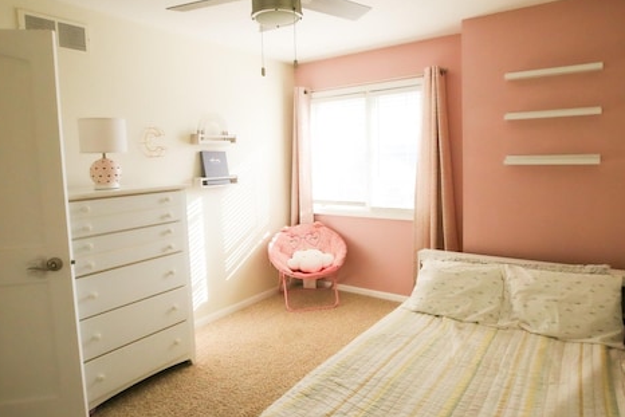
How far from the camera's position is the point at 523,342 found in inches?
82.9

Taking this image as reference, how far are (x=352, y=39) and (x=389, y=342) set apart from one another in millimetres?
2577

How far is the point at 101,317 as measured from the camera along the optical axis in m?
2.38

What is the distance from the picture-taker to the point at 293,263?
3834 millimetres

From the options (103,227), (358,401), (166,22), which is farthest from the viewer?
(166,22)

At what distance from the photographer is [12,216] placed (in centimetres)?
198

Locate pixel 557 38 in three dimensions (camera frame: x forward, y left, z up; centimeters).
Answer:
(260, -169, 118)

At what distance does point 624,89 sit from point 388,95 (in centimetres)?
187

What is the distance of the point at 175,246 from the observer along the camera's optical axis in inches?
109

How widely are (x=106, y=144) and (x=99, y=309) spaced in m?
0.99

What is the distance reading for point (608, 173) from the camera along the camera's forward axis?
2.54m

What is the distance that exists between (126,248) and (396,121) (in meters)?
2.57

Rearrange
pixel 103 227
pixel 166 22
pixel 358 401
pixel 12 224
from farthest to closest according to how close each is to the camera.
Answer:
pixel 166 22 > pixel 103 227 > pixel 12 224 > pixel 358 401

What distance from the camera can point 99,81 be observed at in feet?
9.06

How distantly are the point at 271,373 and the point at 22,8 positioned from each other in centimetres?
276

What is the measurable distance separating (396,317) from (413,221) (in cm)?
132

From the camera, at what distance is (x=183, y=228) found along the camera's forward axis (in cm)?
280

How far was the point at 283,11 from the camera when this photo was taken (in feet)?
5.50

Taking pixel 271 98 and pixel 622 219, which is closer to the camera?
pixel 622 219

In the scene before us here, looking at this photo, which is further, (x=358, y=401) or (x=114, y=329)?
(x=114, y=329)

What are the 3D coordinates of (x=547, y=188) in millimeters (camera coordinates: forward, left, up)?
(2758, -1696, 147)

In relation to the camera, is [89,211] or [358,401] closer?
[358,401]

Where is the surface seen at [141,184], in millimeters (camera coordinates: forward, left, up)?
(3059, 1310, 190)
